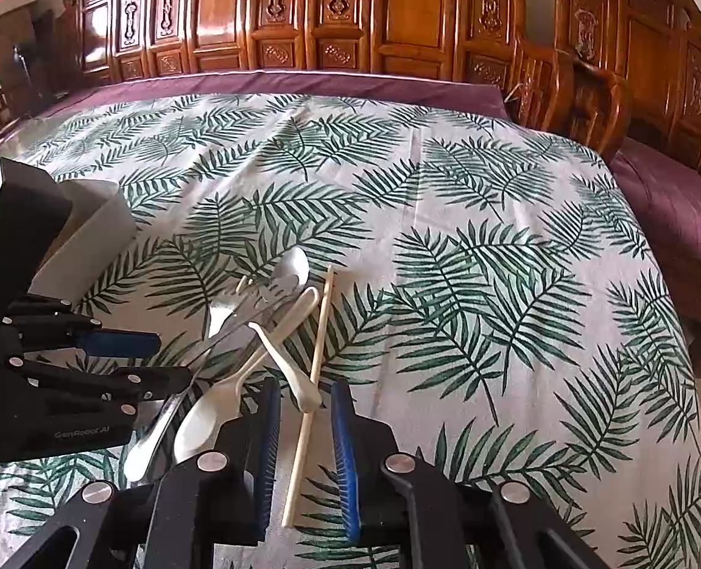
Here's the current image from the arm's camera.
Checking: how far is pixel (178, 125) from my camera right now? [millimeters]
517 mm
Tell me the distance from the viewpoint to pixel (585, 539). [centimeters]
15.3 cm
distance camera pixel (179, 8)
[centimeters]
106.2 cm
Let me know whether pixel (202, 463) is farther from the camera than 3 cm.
yes
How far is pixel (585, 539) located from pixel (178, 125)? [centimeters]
68.6 cm
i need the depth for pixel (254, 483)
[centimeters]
7.2 cm
